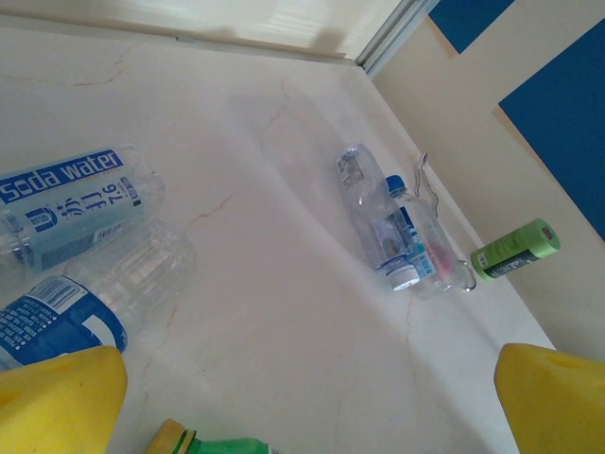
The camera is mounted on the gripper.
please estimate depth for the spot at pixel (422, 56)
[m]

Roughly 0.688 metres from the viewpoint.

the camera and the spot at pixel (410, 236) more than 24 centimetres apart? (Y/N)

Y.

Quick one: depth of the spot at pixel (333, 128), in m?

Estimated at 0.543 metres.

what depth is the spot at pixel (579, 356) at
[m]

0.608 metres, roughly.

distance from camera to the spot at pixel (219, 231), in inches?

The camera is 13.8 inches from the spot at pixel (219, 231).

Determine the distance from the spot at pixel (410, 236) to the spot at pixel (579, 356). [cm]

Around 42.7 centimetres, point to point.

